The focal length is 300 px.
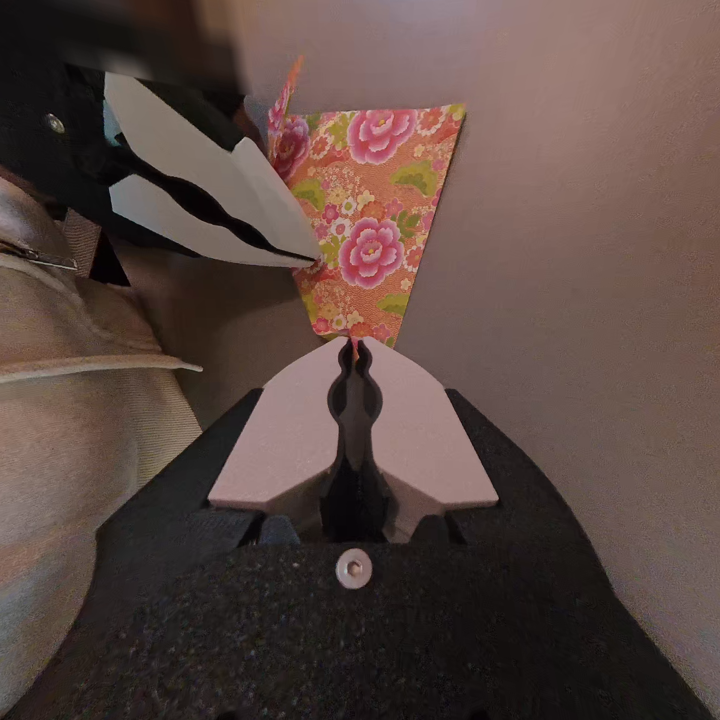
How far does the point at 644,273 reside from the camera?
10.2cm

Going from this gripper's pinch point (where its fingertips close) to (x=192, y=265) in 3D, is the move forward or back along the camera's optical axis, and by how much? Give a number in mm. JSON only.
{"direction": "forward", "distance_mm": 69}

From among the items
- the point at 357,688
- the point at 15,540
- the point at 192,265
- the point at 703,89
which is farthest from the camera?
the point at 192,265

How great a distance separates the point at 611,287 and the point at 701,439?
0.183 ft

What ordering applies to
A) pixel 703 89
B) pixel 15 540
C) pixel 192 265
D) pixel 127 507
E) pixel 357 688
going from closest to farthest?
pixel 357 688, pixel 127 507, pixel 703 89, pixel 15 540, pixel 192 265

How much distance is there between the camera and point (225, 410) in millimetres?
203

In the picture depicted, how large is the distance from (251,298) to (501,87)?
0.16 meters

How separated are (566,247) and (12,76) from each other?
0.656 ft

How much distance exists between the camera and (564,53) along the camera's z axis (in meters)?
0.11

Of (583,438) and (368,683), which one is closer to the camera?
(368,683)

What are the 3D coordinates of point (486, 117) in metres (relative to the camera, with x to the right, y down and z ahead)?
(0.051, -0.098, 0.122)

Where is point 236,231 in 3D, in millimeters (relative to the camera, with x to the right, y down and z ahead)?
(-58, -60, 141)

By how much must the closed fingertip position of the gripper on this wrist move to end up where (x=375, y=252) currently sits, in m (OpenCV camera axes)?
(0.009, -0.044, 0.003)

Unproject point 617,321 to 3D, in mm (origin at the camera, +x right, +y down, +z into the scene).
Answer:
(90, -13, 105)

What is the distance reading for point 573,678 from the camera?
4.0cm

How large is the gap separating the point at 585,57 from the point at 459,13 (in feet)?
0.18

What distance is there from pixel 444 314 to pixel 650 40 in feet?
0.35

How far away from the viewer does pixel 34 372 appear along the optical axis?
0.15 meters

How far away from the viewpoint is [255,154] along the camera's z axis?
0.12m

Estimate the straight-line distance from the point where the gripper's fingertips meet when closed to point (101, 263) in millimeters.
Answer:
394

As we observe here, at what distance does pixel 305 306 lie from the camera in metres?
0.17

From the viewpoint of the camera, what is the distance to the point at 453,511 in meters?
0.06

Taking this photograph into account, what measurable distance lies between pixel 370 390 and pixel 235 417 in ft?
0.14

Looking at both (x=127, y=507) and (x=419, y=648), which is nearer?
(x=419, y=648)

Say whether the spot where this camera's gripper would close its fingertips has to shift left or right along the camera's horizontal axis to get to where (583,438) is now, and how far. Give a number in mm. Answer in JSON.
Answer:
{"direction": "right", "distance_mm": 84}

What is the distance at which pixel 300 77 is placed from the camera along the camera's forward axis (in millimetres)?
164

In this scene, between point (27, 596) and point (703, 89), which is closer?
point (703, 89)
